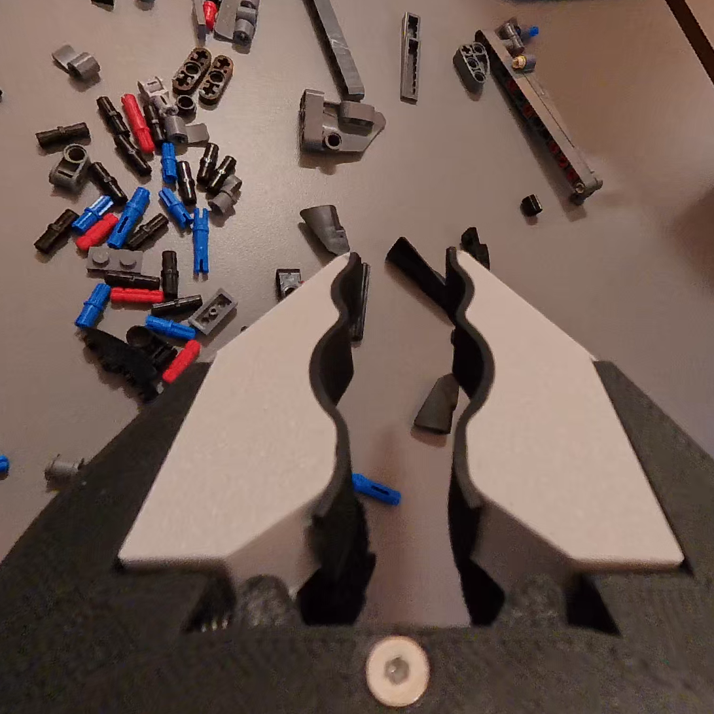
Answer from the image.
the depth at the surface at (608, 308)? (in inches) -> ~9.3 in
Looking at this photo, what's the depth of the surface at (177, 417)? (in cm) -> ~8.6 cm
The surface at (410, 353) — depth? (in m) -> ~0.206 m
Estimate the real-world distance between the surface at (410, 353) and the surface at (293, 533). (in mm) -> ~140 mm
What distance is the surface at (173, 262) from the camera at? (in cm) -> ~18.4 cm
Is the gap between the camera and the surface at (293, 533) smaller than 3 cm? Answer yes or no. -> no
